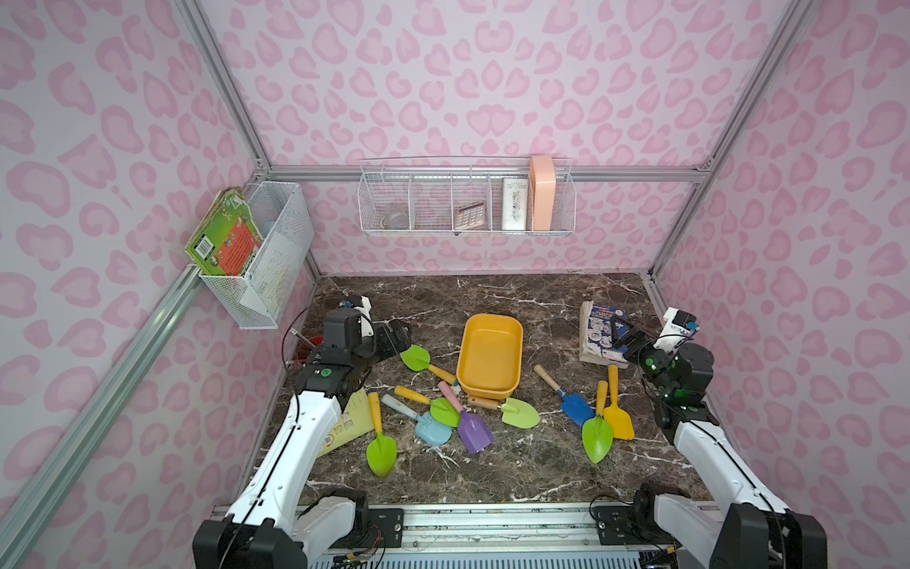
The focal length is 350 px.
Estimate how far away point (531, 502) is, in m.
0.787
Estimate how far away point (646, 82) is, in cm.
83.0
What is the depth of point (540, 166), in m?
0.846
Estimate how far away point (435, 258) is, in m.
1.236
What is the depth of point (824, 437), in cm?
69.9
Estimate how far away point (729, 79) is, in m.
0.823
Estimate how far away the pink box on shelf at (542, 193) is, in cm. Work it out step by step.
Endpoints: (542, 155), (542, 231)
True size ≈ 18.4 cm
Size in pixels = 231 - 155 = 76 px
Depth = focal length · true size / size in pixels = 350 · 18.4 / 76 = 84.7 cm
